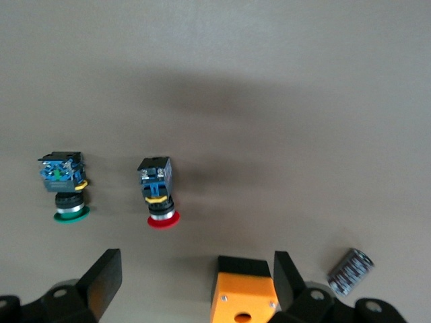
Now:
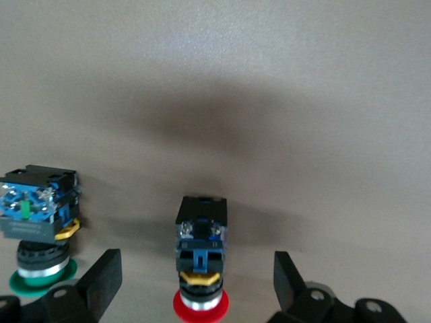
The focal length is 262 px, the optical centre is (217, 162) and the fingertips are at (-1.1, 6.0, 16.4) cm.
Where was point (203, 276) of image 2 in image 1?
[157, 197]
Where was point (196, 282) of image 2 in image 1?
[153, 201]
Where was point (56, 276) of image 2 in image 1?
[78, 212]
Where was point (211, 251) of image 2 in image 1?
[159, 183]
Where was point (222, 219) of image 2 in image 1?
[163, 165]
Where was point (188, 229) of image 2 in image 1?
[145, 173]
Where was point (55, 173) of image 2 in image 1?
[69, 154]
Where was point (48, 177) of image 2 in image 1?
[66, 156]
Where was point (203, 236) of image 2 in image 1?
[154, 175]
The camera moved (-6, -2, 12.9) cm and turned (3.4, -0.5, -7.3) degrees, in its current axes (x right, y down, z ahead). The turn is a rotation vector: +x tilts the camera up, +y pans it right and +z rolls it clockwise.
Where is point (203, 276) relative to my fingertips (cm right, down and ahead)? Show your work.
Match in image 1: (157, 197)
Lens distortion: small
Corrected for the turn = (157, 197) rotated by (-3.4, 0.5, 7.3) degrees = (154, 205)
Disparity in y = 205 - 276 = -71 px
Pixels from centre = 205 - 162 = 43 px
Depth = (focal length * move down - pixels from centre * move ahead) / disparity = (262 * (-2) - 43 * 12.9) / (-71) = (-524 - 554.7) / (-71) = -1078.7 / (-71) = 15.2 cm
Right of the camera = (x - centre x) * depth / focal length = (203 - 217) * 15.2 / 262 = -0.8 cm
Down from the camera = (y - centre y) * depth / focal length = (276 - 162) * 15.2 / 262 = 6.6 cm
Offset = (right, down, depth) - fingertips = (-0.8, 6.6, 15.2) - (-1.1, 6.0, 16.4) = (0.3, 0.6, -1.2) cm
Is that point where the fingertips would close? yes
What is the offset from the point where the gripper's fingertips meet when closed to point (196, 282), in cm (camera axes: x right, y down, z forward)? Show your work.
Match in image 1: (153, 201)
Lens distortion: small
Corrected for the turn = (153, 201) rotated by (-3.4, 0.5, 7.3) degrees = (149, 208)
Disparity in y = 208 - 282 = -74 px
Pixels from centre = 208 - 162 = 46 px
Depth = (focal length * move down - pixels from centre * move ahead) / disparity = (262 * (-2) - 46 * 12.9) / (-74) = (-524 - 593.4) / (-74) = -1117.4 / (-74) = 15.1 cm
Right of the camera = (x - centre x) * depth / focal length = (196 - 217) * 15.1 / 262 = -1.2 cm
Down from the camera = (y - centre y) * depth / focal length = (282 - 162) * 15.1 / 262 = 6.9 cm
Offset = (right, down, depth) - fingertips = (-1.2, 6.9, 15.1) - (-1.1, 6.0, 16.4) = (-0.1, 0.9, -1.3) cm
Is that point where the fingertips would close? yes
